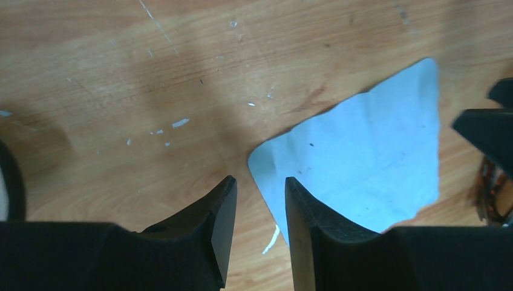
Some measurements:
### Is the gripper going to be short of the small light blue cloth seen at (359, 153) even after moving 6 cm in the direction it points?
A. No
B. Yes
A

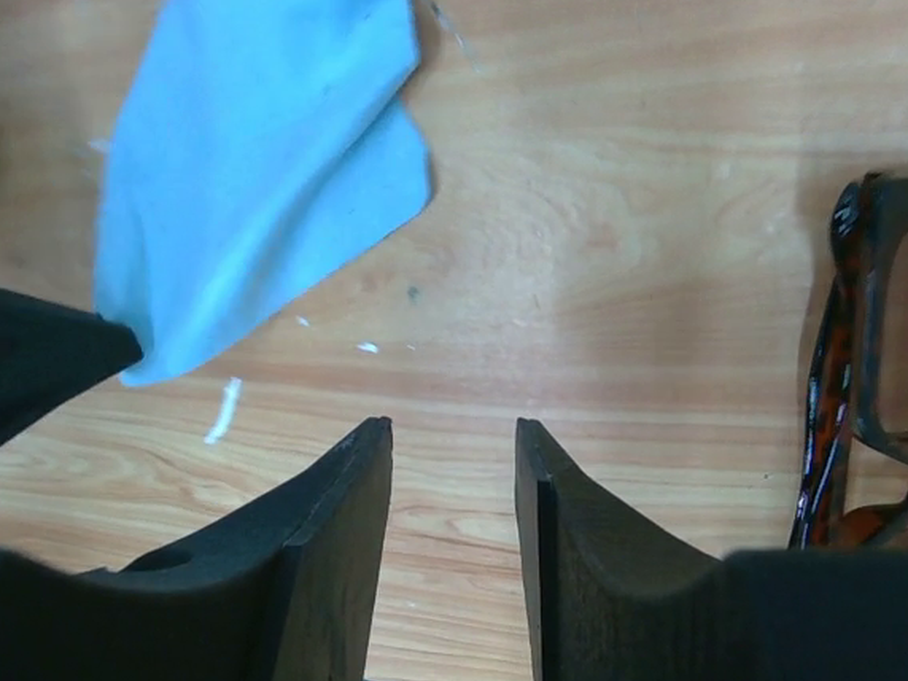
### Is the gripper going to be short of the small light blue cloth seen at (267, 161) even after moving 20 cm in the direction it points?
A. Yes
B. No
B

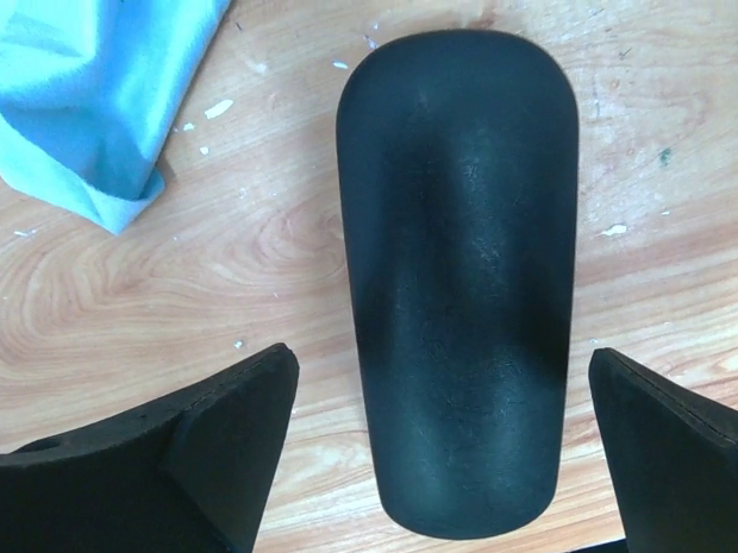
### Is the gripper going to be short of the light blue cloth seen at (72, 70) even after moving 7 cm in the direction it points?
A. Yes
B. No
B

